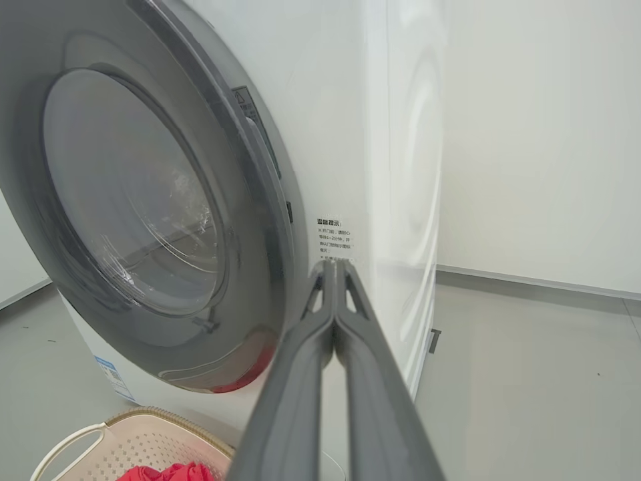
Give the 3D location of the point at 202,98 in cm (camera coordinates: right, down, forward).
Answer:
(-8.5, -10.3, 24.9)

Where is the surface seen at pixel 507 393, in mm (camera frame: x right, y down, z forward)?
(372, 304, 633)

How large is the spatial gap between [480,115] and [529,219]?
27.3cm

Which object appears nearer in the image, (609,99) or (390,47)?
(390,47)

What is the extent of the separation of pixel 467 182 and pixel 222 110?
0.729 metres

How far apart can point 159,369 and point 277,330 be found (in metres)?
0.232

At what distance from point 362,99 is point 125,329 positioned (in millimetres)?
430

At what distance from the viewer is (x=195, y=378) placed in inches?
15.69

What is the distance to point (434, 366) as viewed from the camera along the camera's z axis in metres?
0.722

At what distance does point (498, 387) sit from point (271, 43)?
715 millimetres

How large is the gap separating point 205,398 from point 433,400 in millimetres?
436

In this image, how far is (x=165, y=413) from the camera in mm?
461

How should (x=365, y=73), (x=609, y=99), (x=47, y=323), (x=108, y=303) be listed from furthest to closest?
(x=47, y=323) > (x=609, y=99) > (x=108, y=303) > (x=365, y=73)

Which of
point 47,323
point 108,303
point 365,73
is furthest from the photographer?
point 47,323

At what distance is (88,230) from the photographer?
17.18 inches

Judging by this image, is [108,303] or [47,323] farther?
[47,323]

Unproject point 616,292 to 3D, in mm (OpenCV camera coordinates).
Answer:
(714, 124, 773)

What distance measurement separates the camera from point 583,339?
0.741 meters

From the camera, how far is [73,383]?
780mm

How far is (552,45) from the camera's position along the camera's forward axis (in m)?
0.659

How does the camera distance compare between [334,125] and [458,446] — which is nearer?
[334,125]

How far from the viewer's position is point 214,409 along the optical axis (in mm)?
496

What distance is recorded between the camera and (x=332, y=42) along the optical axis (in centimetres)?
24.0
